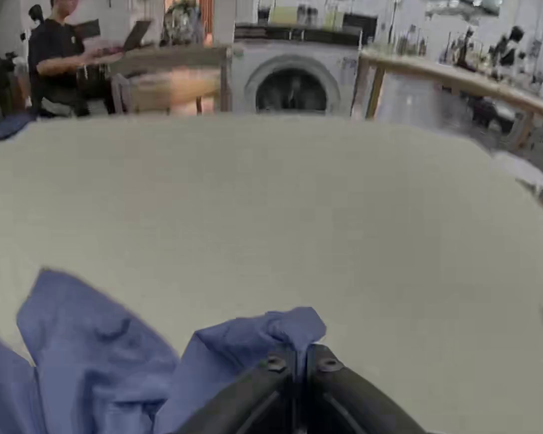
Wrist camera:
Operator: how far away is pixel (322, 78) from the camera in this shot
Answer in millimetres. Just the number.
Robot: 1222
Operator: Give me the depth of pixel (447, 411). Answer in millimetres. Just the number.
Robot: 199
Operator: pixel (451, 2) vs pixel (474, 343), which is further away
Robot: pixel (451, 2)
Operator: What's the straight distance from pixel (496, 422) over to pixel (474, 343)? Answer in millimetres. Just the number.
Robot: 103
